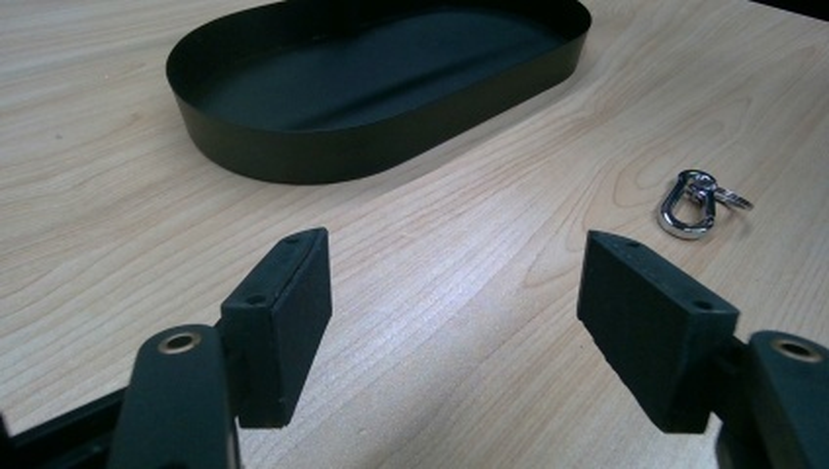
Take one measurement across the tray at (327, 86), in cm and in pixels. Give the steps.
Physical size ≈ 21.8 cm
Edge pixels: (174, 91), (542, 91)
Size in pixels = 542 - 174 = 368 px
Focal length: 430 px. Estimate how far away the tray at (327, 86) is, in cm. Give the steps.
Distance from the camera = focal length * physical size / size in pixels = 430 * 21.8 / 368 = 25.5 cm
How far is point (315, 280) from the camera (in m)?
0.09
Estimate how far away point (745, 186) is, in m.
0.22
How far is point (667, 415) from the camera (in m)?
0.07
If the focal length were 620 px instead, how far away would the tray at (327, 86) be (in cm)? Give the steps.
Distance from the camera = focal length * physical size / size in pixels = 620 * 21.8 / 368 = 36.7 cm
